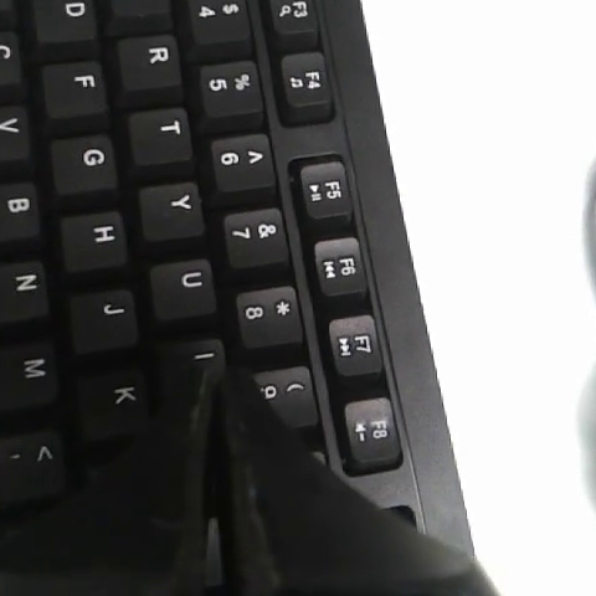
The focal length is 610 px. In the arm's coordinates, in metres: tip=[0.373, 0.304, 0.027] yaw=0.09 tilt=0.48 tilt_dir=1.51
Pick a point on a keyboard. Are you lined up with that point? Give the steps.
Keyboard: at (91, 198)
Where the gripper would land: (206, 433)
Offset right in the picture ≈ -0.028 m
Offset up in the picture ≈ 0.054 m
Picture right, in the arm's axes = (cos(yaw), sin(yaw)) = (cos(0.09), sin(0.09)) = (0.996, 0.090)
Picture up, in the arm's axes = (-sin(yaw), cos(yaw)) = (-0.090, 0.996)
Move = offset right · picture right + offset up · picture up = -0.028 · (0.996, 0.090) + 0.054 · (-0.090, 0.996) = (-0.033, 0.051) m
Goal = tip + move = (0.373, 0.304) + (-0.033, 0.051) = (0.340, 0.355) m
Distance to move = √((-0.033)² + 0.051²) = 0.061 m
Lined up (within 0.02 m)? 0.061 ≥ 0.02, so no
